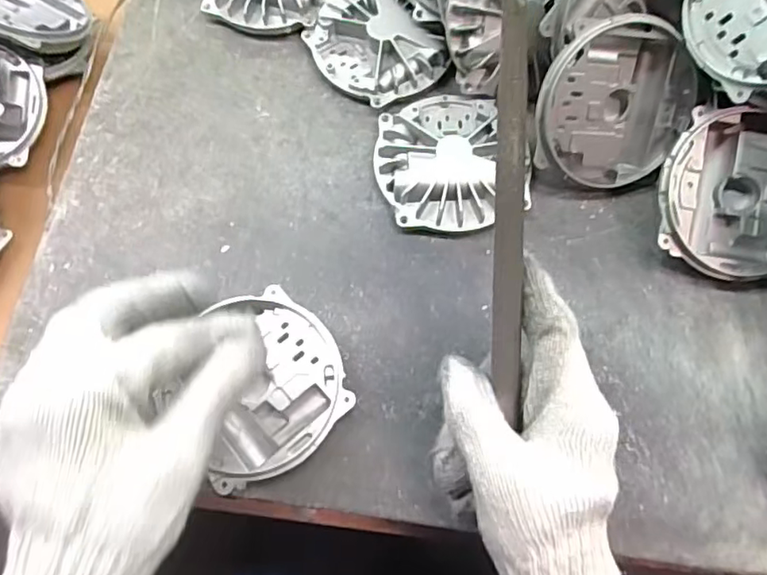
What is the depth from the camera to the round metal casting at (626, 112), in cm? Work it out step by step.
Edge pixels: (616, 15), (616, 188)
True span across the line of sight ≈ 11.6 cm
Span in pixels = 188 - 15 = 173 px
Focal length ≈ 600 px
Distance = focal length · true span / span in pixels = 600 · 11.6 / 173 = 40.2 cm
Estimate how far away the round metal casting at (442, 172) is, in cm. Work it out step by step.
Edge pixels: (442, 94), (442, 233)
True span across the line of sight ≈ 9.8 cm
Span in pixels = 233 - 94 = 139 px
Distance = focal length · true span / span in pixels = 600 · 9.8 / 139 = 42.3 cm
